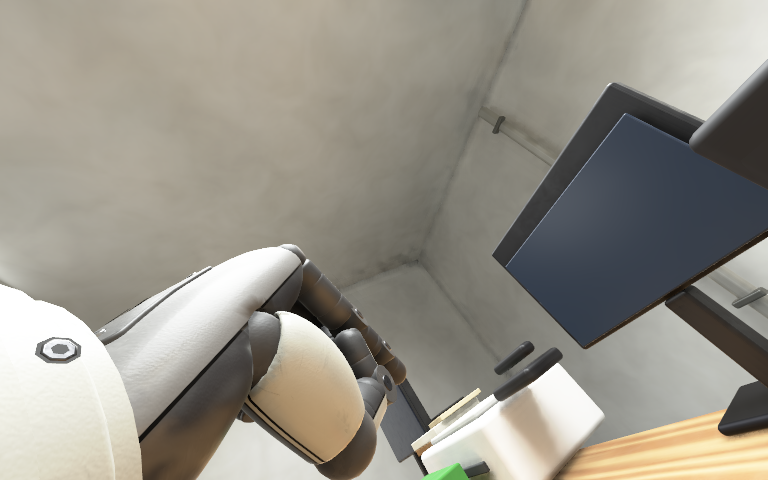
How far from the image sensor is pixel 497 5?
7.537 feet

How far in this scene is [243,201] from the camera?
7.684 feet

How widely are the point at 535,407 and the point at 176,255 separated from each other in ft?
8.464

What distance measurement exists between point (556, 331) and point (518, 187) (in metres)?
1.480

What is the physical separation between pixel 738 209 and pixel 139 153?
7.888 ft

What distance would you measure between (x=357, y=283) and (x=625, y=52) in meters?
3.512

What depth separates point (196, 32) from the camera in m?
1.508

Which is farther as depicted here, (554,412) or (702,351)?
(702,351)

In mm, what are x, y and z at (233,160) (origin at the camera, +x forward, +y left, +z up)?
(2070, 1038, 548)

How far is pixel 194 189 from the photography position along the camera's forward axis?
207.0cm

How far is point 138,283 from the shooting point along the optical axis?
2.368 m

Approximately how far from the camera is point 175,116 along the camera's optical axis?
1.713 meters

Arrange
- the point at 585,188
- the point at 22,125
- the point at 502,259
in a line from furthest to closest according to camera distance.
1. the point at 22,125
2. the point at 502,259
3. the point at 585,188

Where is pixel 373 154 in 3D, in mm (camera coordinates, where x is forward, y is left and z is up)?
(2706, 95, 771)

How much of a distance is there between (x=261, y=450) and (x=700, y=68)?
428.5 centimetres

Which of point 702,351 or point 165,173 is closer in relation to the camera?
point 165,173

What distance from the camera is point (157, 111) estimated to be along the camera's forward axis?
1.653 metres

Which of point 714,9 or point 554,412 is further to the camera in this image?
point 714,9

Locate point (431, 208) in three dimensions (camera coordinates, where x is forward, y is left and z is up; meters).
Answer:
(3.889, -0.615, 0.408)

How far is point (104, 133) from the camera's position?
5.248 ft

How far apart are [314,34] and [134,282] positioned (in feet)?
7.392

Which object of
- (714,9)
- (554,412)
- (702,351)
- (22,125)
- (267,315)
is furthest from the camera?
(702,351)

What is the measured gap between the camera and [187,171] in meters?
1.961
